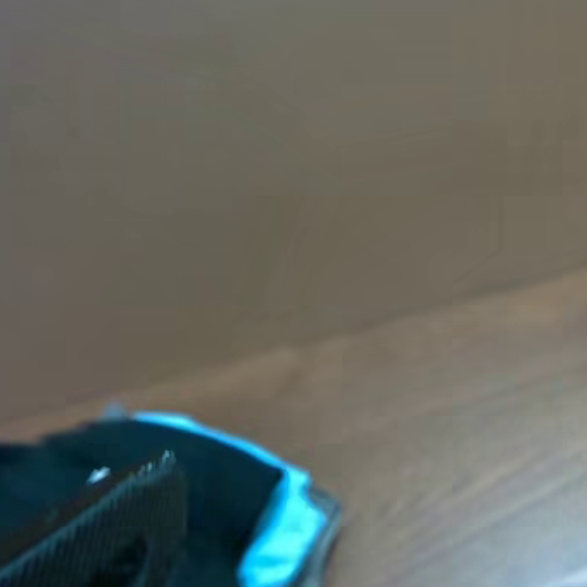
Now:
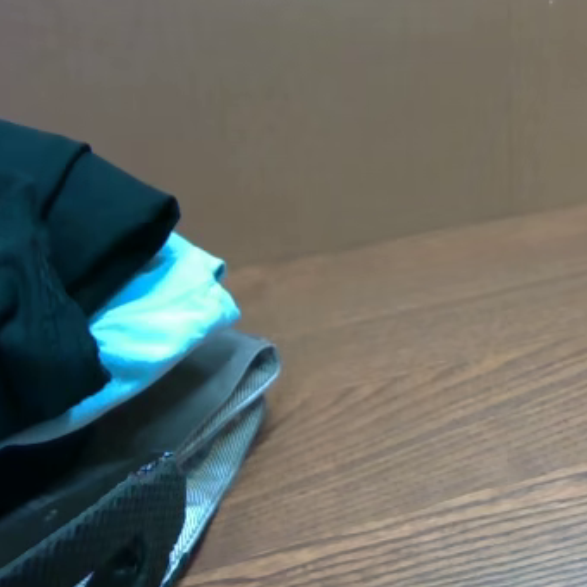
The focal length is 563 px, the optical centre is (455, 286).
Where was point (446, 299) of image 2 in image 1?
[451, 401]
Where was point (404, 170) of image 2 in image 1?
[411, 269]
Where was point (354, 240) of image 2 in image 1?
[369, 321]
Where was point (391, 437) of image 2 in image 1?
[423, 552]
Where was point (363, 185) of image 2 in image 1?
[376, 283]
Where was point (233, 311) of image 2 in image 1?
[325, 522]
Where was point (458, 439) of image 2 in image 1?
[469, 555]
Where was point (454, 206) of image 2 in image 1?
[452, 289]
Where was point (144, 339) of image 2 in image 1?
[278, 568]
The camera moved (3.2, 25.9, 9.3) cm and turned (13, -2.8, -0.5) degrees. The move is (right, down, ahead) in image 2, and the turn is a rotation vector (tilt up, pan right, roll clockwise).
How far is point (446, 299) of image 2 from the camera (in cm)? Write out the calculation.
Match in image 1: (451, 401)
Lens distortion: small
Corrected for the turn = (451, 401) rotated by (-13, 2.8, 0.5) degrees = (478, 543)
Disparity in y = 543 - 299 = 244 px
Pixels from centre = 543 - 286 = 257 px
Depth = (focal length · move down - pixels from centre · move ahead) / disparity = (563 · 25.9 - 257 · 9.3) / 244 = (14581.7 - 2390.1) / 244 = 12191.6 / 244 = 50.0 cm
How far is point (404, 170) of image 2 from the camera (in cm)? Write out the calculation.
Match in image 1: (411, 269)
Lens distortion: small
Corrected for the turn = (411, 269) rotated by (-13, 2.8, 0.5) degrees = (438, 398)
Disparity in y = 398 - 170 = 228 px
Pixels from centre = 398 - 286 = 112 px
Depth = (focal length · move down - pixels from centre · move ahead) / disparity = (563 · 25.9 - 112 · 9.3) / 228 = (14581.7 - 1041.6) / 228 = 13540.1 / 228 = 59.4 cm
